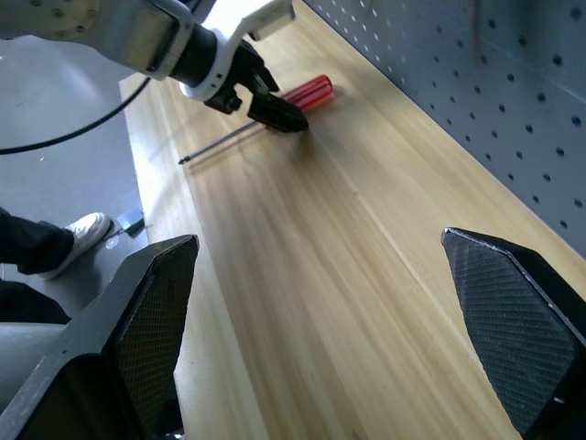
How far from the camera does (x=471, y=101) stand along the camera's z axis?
268mm

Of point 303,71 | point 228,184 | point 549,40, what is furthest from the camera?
point 303,71

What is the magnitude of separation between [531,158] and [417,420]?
0.180m

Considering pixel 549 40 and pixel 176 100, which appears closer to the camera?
pixel 549 40

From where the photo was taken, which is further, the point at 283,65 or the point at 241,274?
the point at 283,65

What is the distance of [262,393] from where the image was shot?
23.7cm

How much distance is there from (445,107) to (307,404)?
10.00 inches

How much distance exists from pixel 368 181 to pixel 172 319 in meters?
0.250

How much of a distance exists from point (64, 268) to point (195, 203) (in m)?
1.196

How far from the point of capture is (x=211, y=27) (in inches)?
11.78

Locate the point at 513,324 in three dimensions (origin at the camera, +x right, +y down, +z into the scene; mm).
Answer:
(45, 21, 72)

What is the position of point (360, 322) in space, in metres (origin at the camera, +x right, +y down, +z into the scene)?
(0.049, 0.070, 0.245)

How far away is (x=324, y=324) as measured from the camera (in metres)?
0.251

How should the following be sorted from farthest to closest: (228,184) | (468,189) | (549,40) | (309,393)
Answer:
(228,184), (468,189), (309,393), (549,40)

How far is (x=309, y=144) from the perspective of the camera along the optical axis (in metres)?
0.350

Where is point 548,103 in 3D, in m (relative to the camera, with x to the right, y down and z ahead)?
(0.148, -0.066, 0.202)

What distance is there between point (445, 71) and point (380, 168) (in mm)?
90

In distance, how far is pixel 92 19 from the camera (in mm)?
235

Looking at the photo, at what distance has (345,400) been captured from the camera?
0.222m

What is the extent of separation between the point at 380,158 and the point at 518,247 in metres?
0.251

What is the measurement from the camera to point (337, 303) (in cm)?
25.6

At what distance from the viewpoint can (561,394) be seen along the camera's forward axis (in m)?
0.061

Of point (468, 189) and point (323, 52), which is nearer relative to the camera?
point (468, 189)
